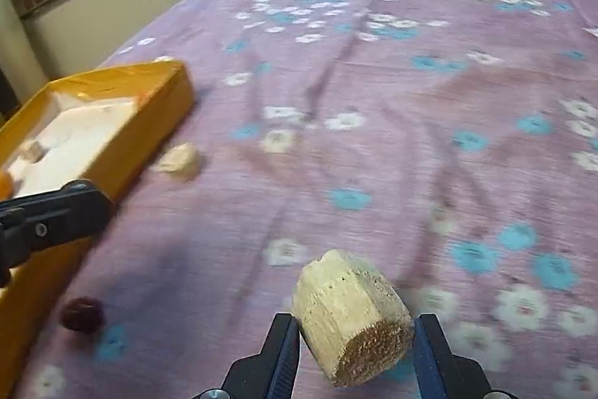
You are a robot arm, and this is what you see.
<question>Copying the photo's arrangement of the dark fruit at (82, 313) and the beige cylindrical chunk onto a shelf, which side would the beige cylindrical chunk occupy, right or left?</question>
<answer>right</answer>
<question>Someone behind the camera has a finger on the beige cylindrical chunk. Should I tell them to slide it left or right to reach the dark fruit at (82, 313)?</question>
<answer>left</answer>
<question>Using a heat-style depth colormap where near is light and far is dark, would the dark fruit at (82, 313) or the beige cylindrical chunk be the darker patch? Answer the dark fruit at (82, 313) or the beige cylindrical chunk.</question>
<answer>the dark fruit</answer>
<question>Were both items moved onto the same ray from the camera without changing their distances, which would be the occluded one, the dark fruit at (82, 313) or the beige cylindrical chunk?</question>
<answer>the dark fruit</answer>
<question>Stitching this image onto the left end of a panorama, would the tray at (139, 139) sit nearer the stitch line than the far edge?</question>
<answer>no</answer>
